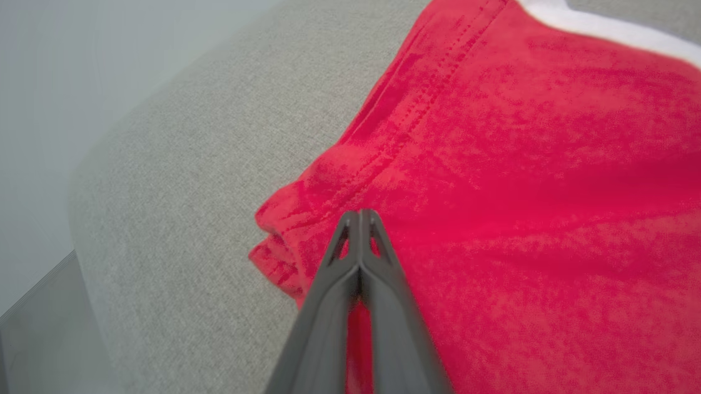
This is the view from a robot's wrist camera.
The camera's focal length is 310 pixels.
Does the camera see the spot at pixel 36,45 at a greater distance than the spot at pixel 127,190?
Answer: Yes.
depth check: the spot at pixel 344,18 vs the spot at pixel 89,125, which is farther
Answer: spot at pixel 89,125
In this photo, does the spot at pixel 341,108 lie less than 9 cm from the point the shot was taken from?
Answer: No.
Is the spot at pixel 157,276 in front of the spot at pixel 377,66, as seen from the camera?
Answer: Yes.
